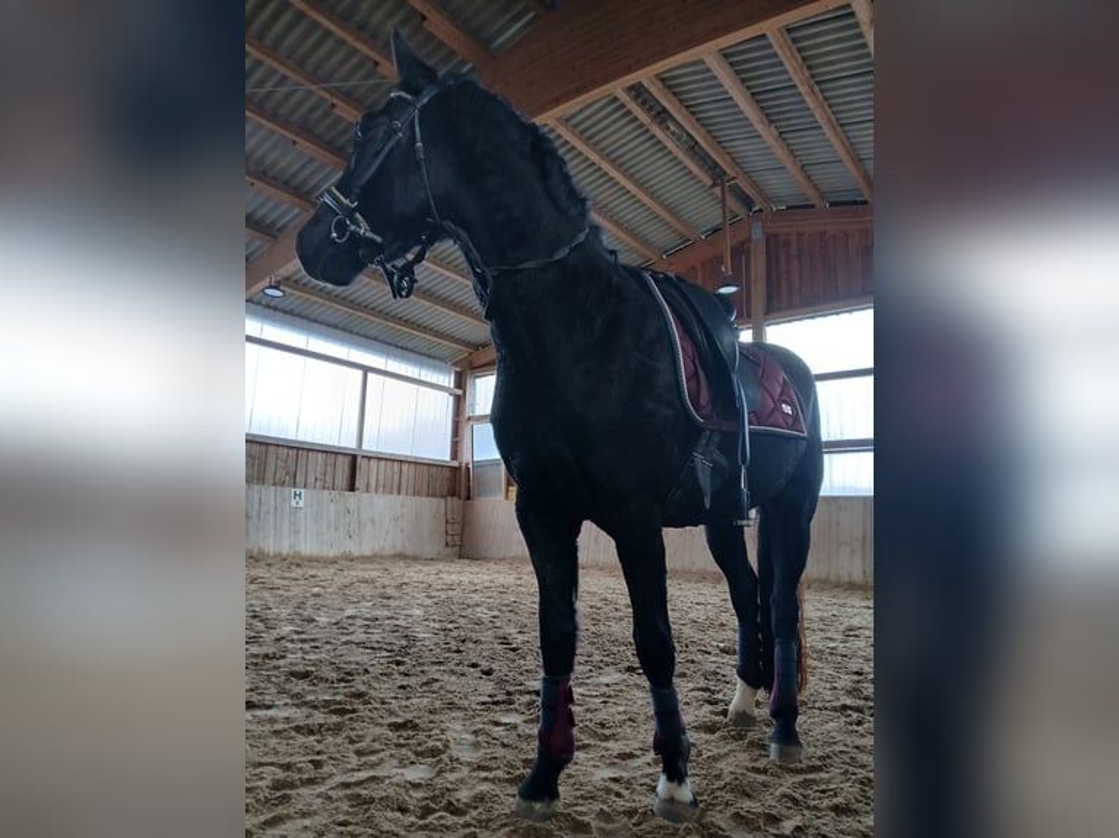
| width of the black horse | 0.70m |
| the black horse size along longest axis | 2.25m |
